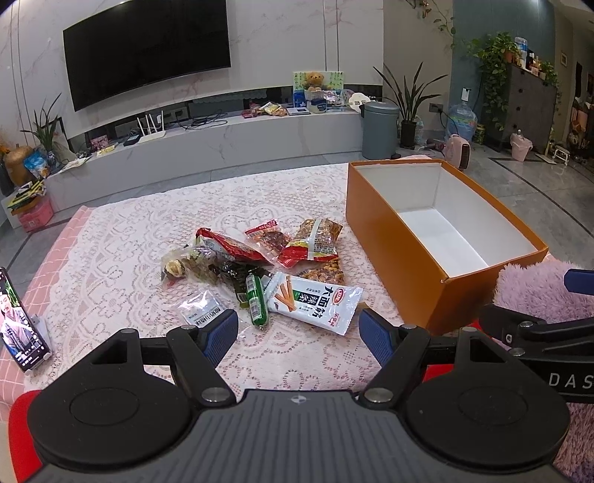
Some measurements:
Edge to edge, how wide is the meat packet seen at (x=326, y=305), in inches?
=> around 2.2 in
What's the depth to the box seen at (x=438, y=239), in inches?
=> around 18.7 in
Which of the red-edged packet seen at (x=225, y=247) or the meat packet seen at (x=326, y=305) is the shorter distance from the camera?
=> the meat packet
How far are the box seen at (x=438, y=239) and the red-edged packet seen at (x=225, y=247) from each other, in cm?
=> around 37.6 cm
